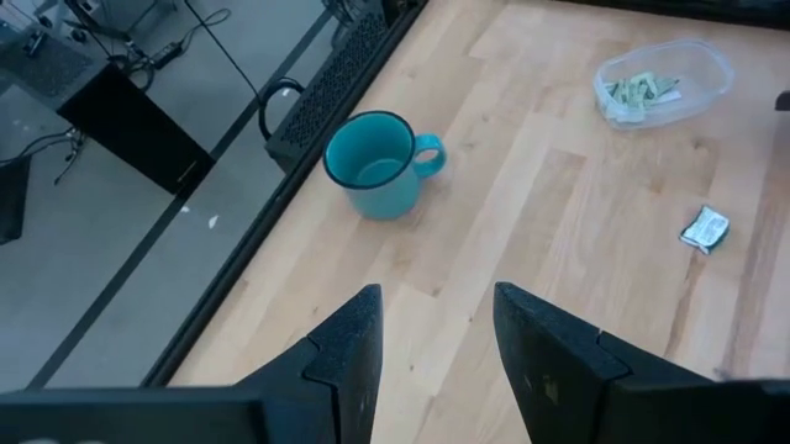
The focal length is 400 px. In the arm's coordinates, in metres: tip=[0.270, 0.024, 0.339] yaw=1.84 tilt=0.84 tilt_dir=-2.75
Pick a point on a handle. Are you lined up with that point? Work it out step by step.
Handle: at (426, 141)
Going straight down, the gripper lands at: (457, 396)
Error right in the picture ≈ -0.016 m
Error up in the picture ≈ 0.278 m
Picture right, in the arm's axes = (cos(yaw), sin(yaw)) = (cos(1.84), sin(1.84)) = (-0.266, 0.964)
Picture up, in the arm's axes = (-sin(yaw), cos(yaw)) = (-0.964, -0.266)
Move = error right × picture right + error up × picture up = -0.016 × (-0.266, 0.964) + 0.278 × (-0.964, -0.266) = (-0.264, -0.089) m
New position = tip + move = (0.270, 0.024) + (-0.264, -0.089) = (0.006, -0.065) m
Length of the move = √((-0.264)² + (-0.089)²) = 0.279 m
Lined up (within 0.02 m)? 0.279 ≥ 0.02, so no
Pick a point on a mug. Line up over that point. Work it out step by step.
Mug: at (374, 164)
Going straight down, the gripper lands at: (457, 396)
Error right in the picture ≈ -0.090 m
Error up in the picture ≈ 0.286 m
Picture right, in the arm's axes = (cos(yaw), sin(yaw)) = (cos(1.84), sin(1.84)) = (-0.266, 0.964)
Picture up, in the arm's axes = (-sin(yaw), cos(yaw)) = (-0.964, -0.266)
Move = error right × picture right + error up × picture up = -0.090 × (-0.266, 0.964) + 0.286 × (-0.964, -0.266) = (-0.252, -0.163) m
New position = tip + move = (0.270, 0.024) + (-0.252, -0.163) = (0.018, -0.139) m
Length of the move = √((-0.252)² + (-0.163)²) = 0.300 m
Lined up to begin with (within 0.02 m)? 0.300 ≥ 0.02, so no
